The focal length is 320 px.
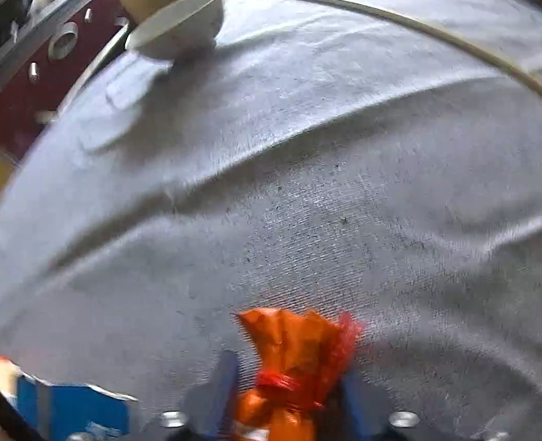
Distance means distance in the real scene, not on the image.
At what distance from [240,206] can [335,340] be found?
9.7 cm

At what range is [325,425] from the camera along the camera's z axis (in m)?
0.11

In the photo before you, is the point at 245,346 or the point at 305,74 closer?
the point at 245,346

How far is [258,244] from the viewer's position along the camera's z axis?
0.531ft

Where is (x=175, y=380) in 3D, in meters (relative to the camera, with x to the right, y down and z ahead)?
(-0.050, 0.079, 0.141)

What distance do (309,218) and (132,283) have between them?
114mm

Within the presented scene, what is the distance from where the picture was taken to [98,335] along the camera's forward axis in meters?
0.17

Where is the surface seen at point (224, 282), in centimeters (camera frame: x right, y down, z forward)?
(-2.4, 3.1, 15.8)

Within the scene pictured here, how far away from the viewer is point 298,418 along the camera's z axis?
0.302 feet

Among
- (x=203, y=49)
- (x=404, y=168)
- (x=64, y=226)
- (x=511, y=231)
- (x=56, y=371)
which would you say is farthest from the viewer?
(x=203, y=49)

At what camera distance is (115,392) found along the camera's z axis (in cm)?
15.0

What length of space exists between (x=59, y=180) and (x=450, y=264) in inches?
14.62

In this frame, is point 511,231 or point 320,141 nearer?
point 511,231

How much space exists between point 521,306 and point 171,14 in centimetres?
41.2

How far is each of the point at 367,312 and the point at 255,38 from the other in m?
0.28

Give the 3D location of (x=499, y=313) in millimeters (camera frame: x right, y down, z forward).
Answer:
(96, 35, 104)

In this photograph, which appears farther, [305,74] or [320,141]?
[305,74]

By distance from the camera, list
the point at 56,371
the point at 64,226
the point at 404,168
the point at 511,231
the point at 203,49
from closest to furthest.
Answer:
the point at 511,231, the point at 404,168, the point at 56,371, the point at 64,226, the point at 203,49

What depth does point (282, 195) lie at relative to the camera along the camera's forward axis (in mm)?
172

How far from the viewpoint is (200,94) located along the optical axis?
0.849ft

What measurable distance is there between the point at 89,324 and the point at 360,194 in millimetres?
187

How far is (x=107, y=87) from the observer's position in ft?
1.26

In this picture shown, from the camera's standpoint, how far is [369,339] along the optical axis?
120 millimetres
